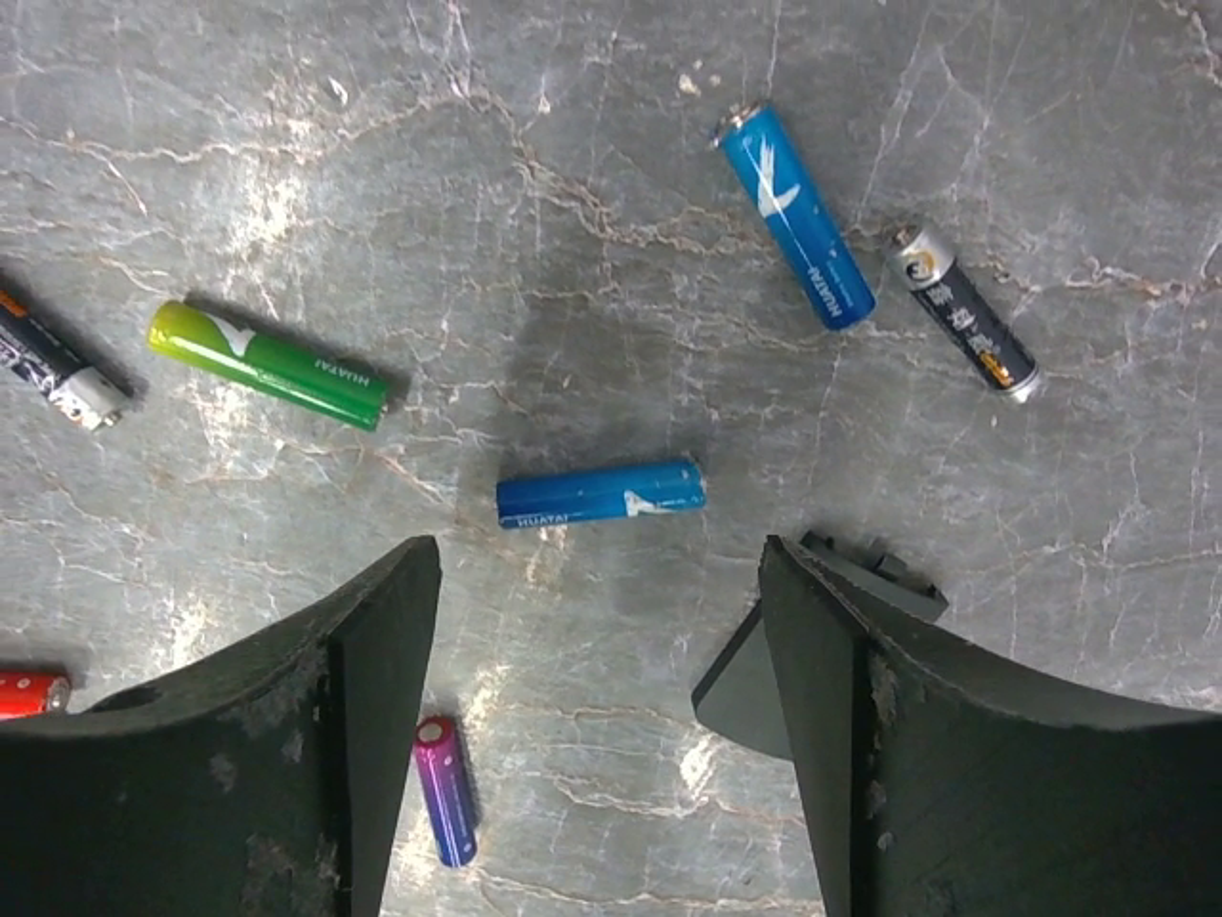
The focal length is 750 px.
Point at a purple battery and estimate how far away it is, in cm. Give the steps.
Location: (440, 755)
Edge pixels: (424, 797), (468, 786)
Size in pixels = sqrt((468 - 424)^2 + (797 - 786)^2) = 45 px
Real size: about 1.1 cm
Depth = focal length * real size / size in pixels = 750 * 1.1 / 45 = 18.3 cm
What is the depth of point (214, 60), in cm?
12.4
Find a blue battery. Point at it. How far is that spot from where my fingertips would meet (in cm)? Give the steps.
Where the fingertips would meet: at (596, 551), depth: about 14.9 cm
Blue battery: at (753, 138), depth: about 12.3 cm
Forward = object depth - fingertip depth = 12.3 - 14.9 = -2.6 cm
Right of the fingertips: about 2.6 cm
Down from the fingertips: about -7.1 cm
Straight-line distance = sqrt(forward^2 + right^2 + down^2) = sqrt((-2.6)^2 + 2.6^2 + (-7.1)^2) = 8.0 cm
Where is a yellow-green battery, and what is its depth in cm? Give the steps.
Location: (252, 358)
Edge pixels: (153, 322), (385, 406)
Size in pixels = sqrt((385 - 153)^2 + (406 - 322)^2) = 247 px
Real size: about 4.3 cm
Depth = focal length * real size / size in pixels = 750 * 4.3 / 247 = 13.1 cm
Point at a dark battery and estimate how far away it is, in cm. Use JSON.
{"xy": [923, 258], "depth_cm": 13.3}
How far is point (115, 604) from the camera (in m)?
0.17
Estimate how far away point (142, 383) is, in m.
0.15
